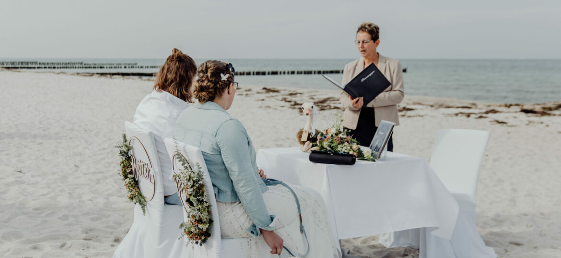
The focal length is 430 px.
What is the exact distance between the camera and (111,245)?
11.7 feet

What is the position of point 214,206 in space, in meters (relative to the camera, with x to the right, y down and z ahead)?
(-0.32, 0.38, 2.07)

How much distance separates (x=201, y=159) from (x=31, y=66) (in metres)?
87.0

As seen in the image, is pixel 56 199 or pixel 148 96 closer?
pixel 148 96

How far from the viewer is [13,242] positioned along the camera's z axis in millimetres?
3473

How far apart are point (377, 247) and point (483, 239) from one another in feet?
3.32

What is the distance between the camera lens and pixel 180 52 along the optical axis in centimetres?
298

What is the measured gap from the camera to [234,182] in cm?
209

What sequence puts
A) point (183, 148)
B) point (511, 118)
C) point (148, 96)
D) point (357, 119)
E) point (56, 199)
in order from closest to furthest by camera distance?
1. point (183, 148)
2. point (148, 96)
3. point (357, 119)
4. point (56, 199)
5. point (511, 118)

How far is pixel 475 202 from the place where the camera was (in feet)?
11.1

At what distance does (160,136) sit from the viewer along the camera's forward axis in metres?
2.56

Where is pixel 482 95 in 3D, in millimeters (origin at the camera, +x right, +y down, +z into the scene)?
(12109, -1982, 25516)

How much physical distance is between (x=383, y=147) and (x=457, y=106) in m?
13.9

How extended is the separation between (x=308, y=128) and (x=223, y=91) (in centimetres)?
116

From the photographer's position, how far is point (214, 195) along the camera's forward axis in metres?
2.07

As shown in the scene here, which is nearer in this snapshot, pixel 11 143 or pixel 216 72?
pixel 216 72

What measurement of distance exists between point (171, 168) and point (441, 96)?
2483 cm

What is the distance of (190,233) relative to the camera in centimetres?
212

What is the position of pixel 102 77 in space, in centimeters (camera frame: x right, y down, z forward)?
(-1366, -398, 3275)

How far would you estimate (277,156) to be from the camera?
10.8 feet

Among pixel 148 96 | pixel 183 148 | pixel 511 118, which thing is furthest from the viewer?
pixel 511 118

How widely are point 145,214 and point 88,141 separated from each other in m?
6.10

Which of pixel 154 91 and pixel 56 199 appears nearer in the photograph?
pixel 154 91
